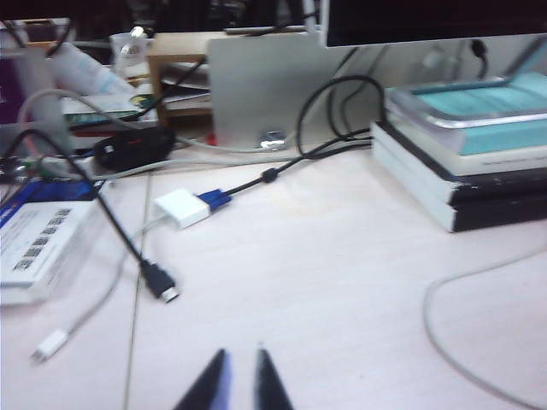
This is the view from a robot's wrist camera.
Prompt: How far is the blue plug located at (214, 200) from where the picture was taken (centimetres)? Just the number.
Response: 45.7

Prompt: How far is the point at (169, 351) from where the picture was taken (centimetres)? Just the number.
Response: 29.6

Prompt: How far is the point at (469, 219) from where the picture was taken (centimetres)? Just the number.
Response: 41.4

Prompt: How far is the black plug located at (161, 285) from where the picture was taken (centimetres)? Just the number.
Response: 34.0

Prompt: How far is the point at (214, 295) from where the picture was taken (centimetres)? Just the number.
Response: 34.4

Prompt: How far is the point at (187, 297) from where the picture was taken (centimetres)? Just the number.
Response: 34.3

